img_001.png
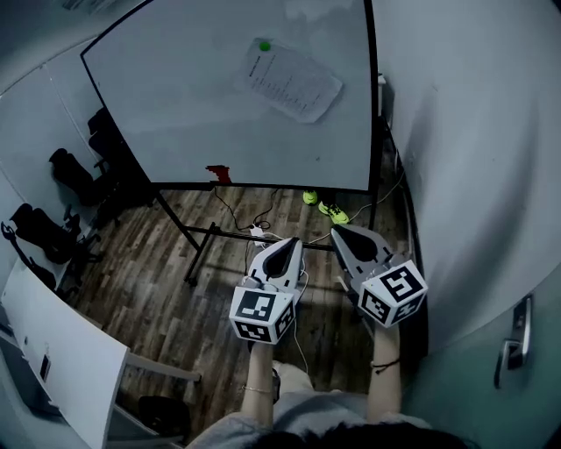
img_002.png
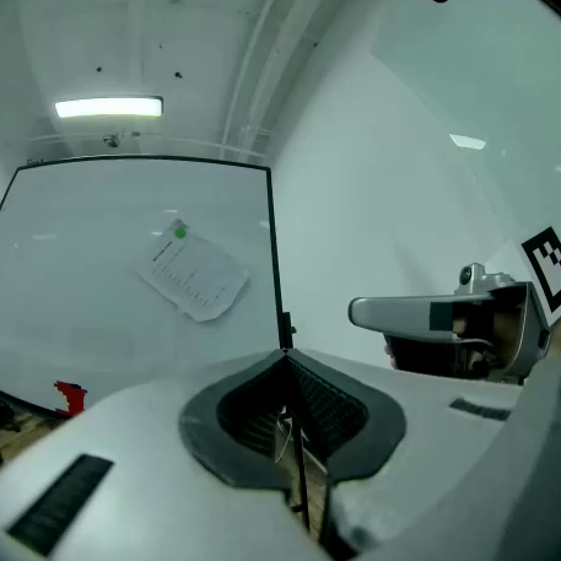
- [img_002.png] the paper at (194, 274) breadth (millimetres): 214
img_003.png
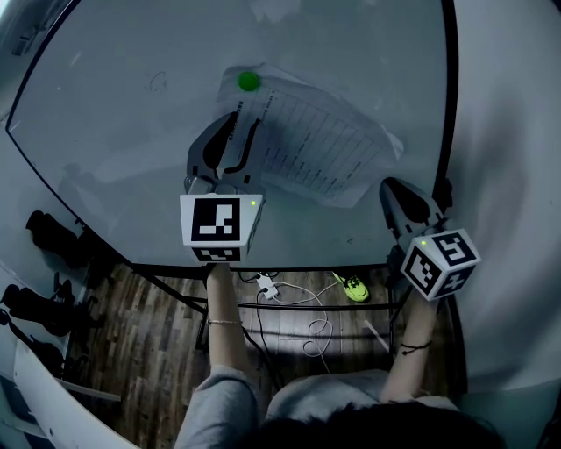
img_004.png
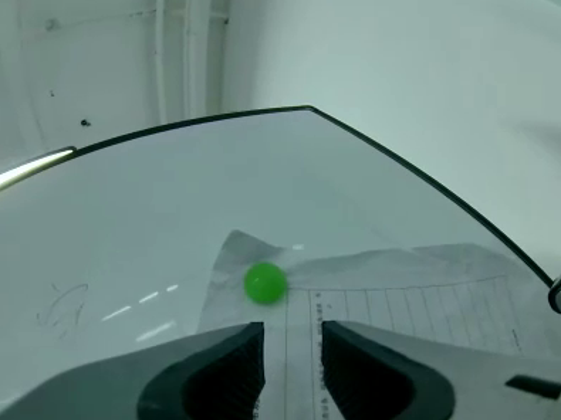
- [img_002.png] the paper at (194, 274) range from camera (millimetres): 512
